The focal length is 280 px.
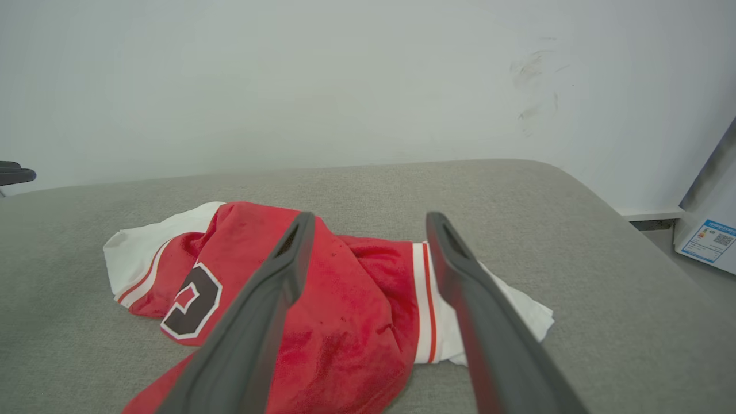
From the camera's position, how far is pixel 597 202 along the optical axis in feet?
1.21

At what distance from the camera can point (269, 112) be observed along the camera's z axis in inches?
23.40

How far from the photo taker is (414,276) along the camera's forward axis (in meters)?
0.22

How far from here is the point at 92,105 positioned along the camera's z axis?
0.58 metres

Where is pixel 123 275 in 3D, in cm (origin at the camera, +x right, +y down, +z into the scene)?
(-24.5, 7.2, 27.5)

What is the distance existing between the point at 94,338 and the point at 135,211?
210 millimetres

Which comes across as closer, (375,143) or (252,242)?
(252,242)

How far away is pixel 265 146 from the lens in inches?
25.13

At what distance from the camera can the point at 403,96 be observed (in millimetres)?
576

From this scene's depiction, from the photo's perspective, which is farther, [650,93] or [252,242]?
[650,93]

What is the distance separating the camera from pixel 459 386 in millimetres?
195

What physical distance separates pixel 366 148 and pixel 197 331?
521 mm

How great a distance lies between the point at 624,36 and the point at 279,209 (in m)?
0.71

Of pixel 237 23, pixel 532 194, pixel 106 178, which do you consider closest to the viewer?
pixel 532 194

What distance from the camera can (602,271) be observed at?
268mm

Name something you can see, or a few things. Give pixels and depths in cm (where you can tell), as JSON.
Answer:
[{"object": "red cloth", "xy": [351, 310], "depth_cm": 19.7}, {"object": "labelled white box", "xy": [710, 238]}]

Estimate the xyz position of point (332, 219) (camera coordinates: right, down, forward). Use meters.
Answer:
(-0.041, 0.019, 0.339)

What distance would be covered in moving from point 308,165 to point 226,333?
62.3cm
